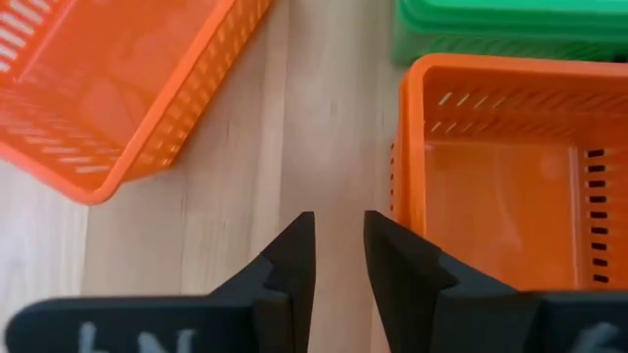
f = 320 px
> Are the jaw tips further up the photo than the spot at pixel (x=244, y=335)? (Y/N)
Y.
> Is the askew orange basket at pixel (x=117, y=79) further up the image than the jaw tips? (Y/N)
Y.
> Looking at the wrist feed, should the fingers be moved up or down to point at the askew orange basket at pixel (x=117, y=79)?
Looks like up.
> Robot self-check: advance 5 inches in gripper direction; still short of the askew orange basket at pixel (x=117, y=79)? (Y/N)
N
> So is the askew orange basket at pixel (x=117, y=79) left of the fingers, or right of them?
Should be left.
